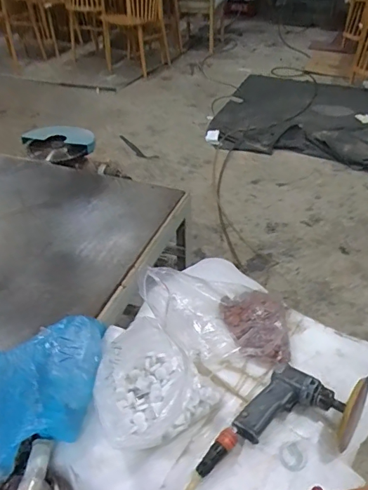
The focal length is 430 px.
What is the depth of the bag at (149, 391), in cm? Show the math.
Edges: (106, 331), (187, 428)
True span ≈ 19.5 cm
Apparent span = sqrt((187 - 106)^2 + (428 - 331)^2) = 126 px
Depth = focal length * true span / apparent span = 430 * 19.5 / 126 = 66.5 cm
